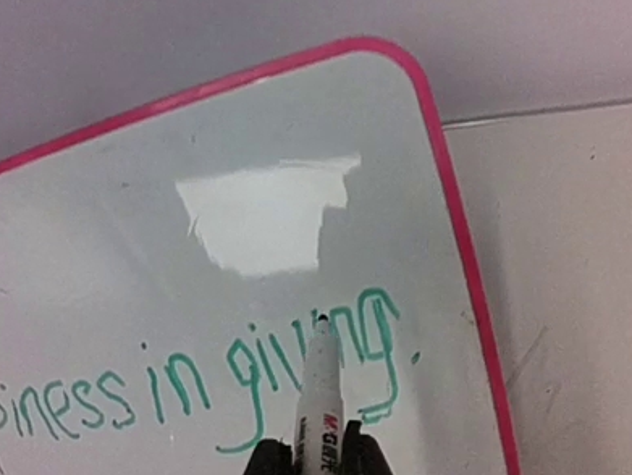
Report the depth value at the marker @ (320, 416). I need it in m.
Answer: 0.099
What distance separates the pink-rimmed whiteboard @ (133, 264) from the camera, in m?
Answer: 0.240
Judge whether the spot at (141, 50) lies more than 0.4 m away from the camera.
Answer: Yes
Checking: how far is the spot at (160, 438) from my camera right now, in m?
Answer: 0.254
When you look at this photo, can you tell me which of the two, the spot at (547, 215) or the spot at (160, 391), is positioned farther away from the camera that took it?
Answer: spot at (547, 215)
Can you tell how far the spot at (282, 196) is from the camera, in m?
Answer: 0.224
How far off is the spot at (83, 396) from whoever took this picture, in m?
Answer: 0.257
